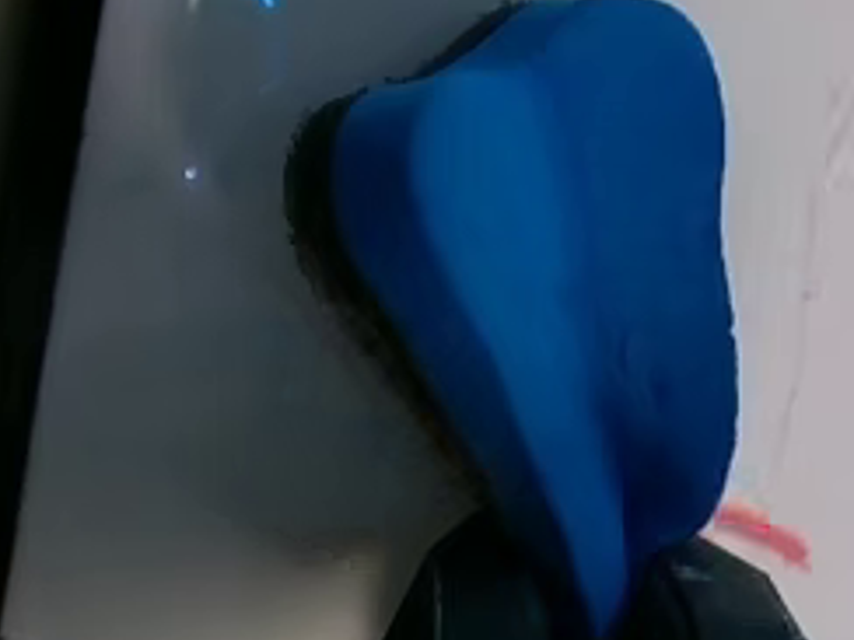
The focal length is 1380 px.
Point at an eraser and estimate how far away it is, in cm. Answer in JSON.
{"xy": [558, 313], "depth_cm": 10.7}
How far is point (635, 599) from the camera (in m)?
0.115
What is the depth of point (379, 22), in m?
0.120
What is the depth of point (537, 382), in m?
0.107
